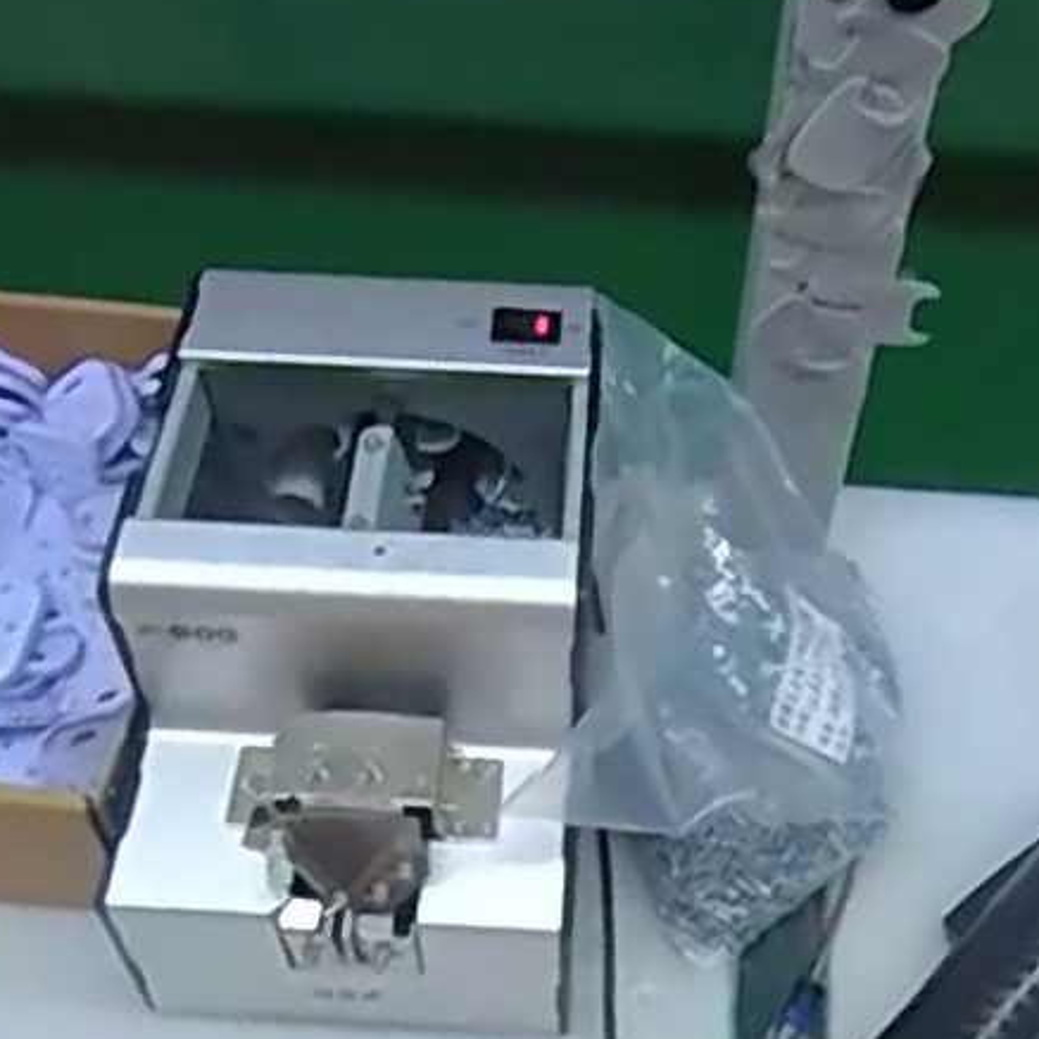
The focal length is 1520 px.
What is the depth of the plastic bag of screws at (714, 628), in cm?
45.8
